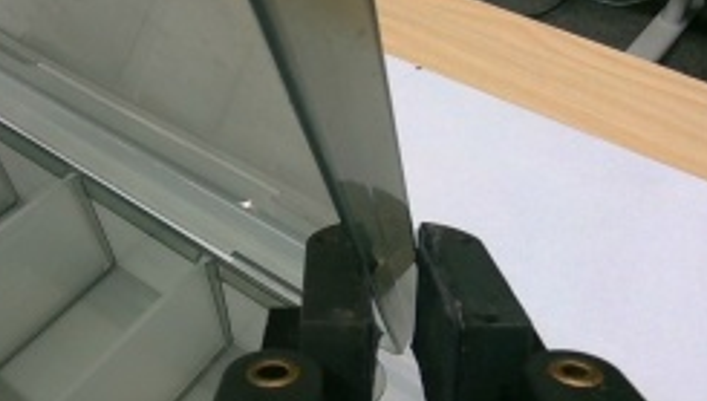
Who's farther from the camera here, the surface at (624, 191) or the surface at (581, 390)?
surface at (624, 191)
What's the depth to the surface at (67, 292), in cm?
18.2
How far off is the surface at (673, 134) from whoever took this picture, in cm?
28.1
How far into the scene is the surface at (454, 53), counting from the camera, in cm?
31.8
